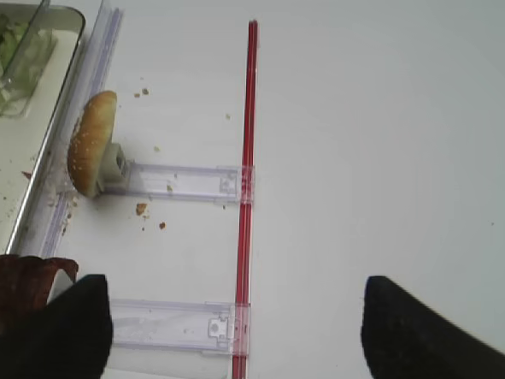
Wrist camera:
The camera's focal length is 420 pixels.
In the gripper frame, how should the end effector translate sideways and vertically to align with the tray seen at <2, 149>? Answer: To center the tray seen at <2, 149> on the tool axis, the gripper moves 222 millimeters to the left and 35 millimeters down.
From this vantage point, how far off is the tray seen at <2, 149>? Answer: From where the picture was taken, the tray seen at <2, 149> is about 400 millimeters away.
